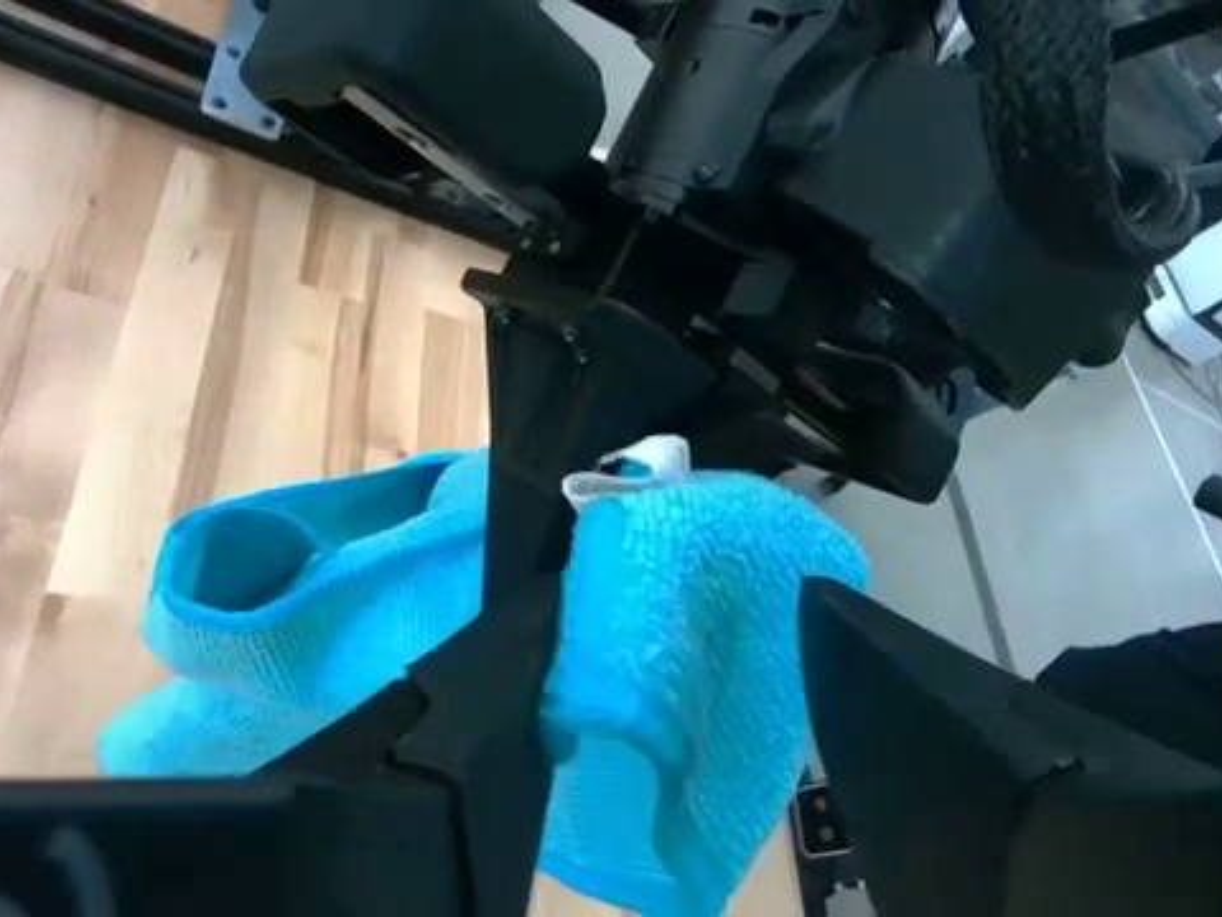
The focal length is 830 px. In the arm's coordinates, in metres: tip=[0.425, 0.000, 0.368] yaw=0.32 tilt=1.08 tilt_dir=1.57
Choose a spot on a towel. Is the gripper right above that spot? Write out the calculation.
Towel: pixel (309, 627)
Where the gripper would land: (683, 610)
Error right in the picture ~ -0.032 m
Error up in the picture ~ 0.030 m (as if seen from straight overhead; perspective puts the point's pixel below the landing spot)
Picture right, in the arm's axes = (cos(yaw), sin(yaw)) = (cos(0.32), sin(0.32)) = (0.949, 0.315)
Picture up, in the arm's axes = (-sin(yaw), cos(yaw)) = (-0.315, 0.949)
Move = error right * picture right + error up * picture up = -0.032 * (0.949, 0.315) + 0.030 * (-0.315, 0.949) = (-0.040, 0.018) m
Target = tip + move = (0.425, 0.000) + (-0.040, 0.018) = (0.385, 0.018) m
Distance to move = sqrt((-0.040)**2 + 0.018**2) = 0.044 m
Lined up (within 0.02 m)? 0.044 >= 0.02, so no
